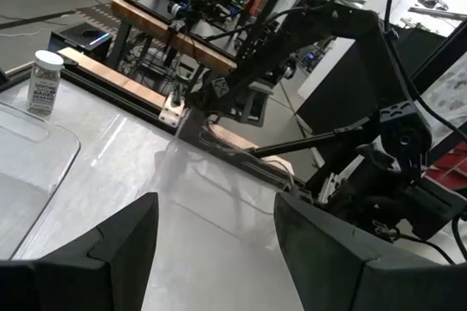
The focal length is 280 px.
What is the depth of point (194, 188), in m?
0.58
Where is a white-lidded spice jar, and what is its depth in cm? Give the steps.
Position in the image: (48, 60)
Edge pixels: (38, 113), (50, 52)
Size in pixels = sqrt((50 - 38)^2 + (113 - 52)^2) = 62 px
Physical size ≈ 11.5 cm
Depth = focal length * physical size / size in pixels = 280 * 11.5 / 62 = 51.9 cm
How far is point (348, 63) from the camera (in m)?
3.83
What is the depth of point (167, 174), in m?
0.57
